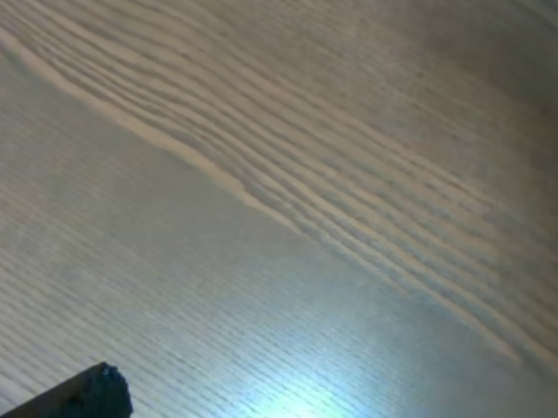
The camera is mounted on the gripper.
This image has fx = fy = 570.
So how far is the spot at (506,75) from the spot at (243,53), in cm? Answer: Approximately 17.1 cm.
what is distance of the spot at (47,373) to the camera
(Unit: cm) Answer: Approximately 38.6 cm.
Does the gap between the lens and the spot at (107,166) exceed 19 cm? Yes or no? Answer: Yes.
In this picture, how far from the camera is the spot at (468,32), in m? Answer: Approximately 0.348 m.
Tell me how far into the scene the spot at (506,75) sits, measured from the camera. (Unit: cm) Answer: Approximately 34.1 cm.
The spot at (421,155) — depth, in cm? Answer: Approximately 34.9 cm.
